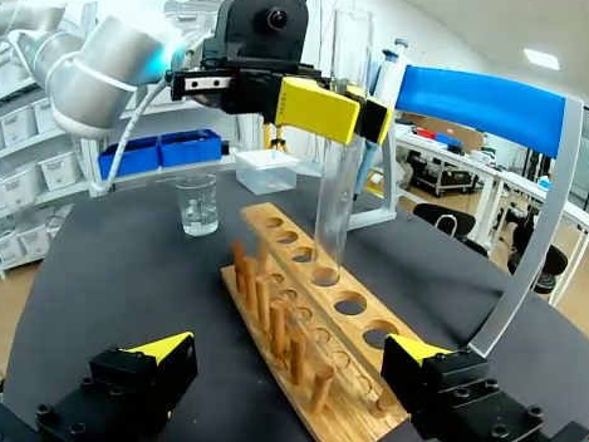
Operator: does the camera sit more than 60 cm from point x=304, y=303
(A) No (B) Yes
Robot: A
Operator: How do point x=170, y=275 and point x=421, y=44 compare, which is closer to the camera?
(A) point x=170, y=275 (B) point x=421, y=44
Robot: A
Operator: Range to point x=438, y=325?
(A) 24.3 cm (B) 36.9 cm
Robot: A
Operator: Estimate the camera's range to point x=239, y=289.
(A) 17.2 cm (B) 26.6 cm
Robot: B
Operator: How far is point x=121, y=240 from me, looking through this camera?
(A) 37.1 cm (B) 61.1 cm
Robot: A
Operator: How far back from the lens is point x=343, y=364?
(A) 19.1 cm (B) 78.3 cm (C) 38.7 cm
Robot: A
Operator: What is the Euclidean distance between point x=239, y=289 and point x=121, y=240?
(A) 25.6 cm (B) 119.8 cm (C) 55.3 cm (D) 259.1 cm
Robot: A
